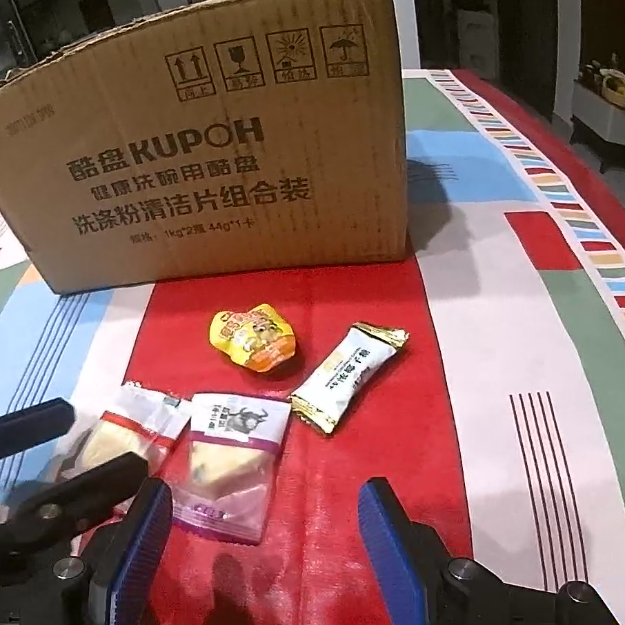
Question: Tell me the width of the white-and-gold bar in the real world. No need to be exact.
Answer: Just about 2 cm.

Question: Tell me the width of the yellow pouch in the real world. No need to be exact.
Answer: Just about 4 cm.

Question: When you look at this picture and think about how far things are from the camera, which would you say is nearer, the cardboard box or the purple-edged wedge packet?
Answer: The purple-edged wedge packet, I think.

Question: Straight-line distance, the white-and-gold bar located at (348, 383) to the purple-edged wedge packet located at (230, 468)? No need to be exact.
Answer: Roughly 6 cm.

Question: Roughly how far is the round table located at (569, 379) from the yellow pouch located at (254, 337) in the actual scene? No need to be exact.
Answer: Roughly 15 cm in a straight line.

